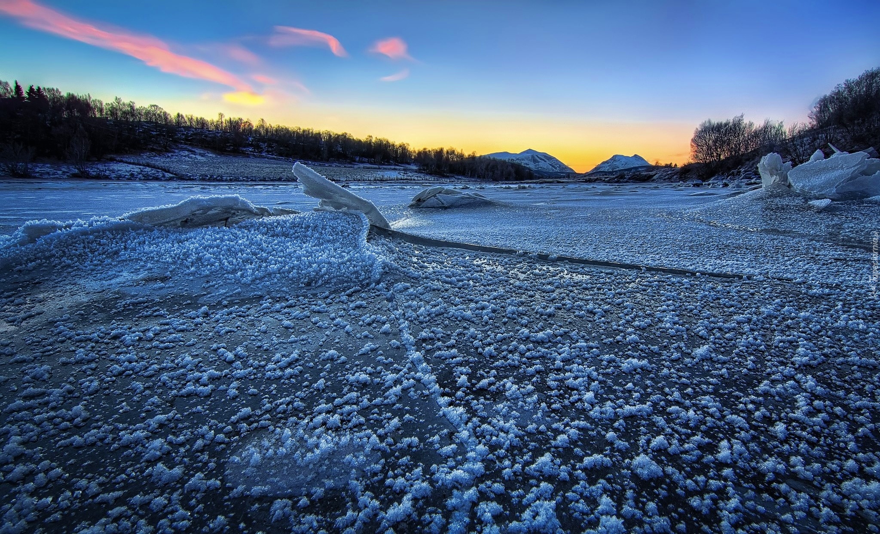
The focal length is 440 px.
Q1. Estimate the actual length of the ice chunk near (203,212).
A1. About 1.20 m.

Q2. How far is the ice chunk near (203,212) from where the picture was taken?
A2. About 3.05 m.

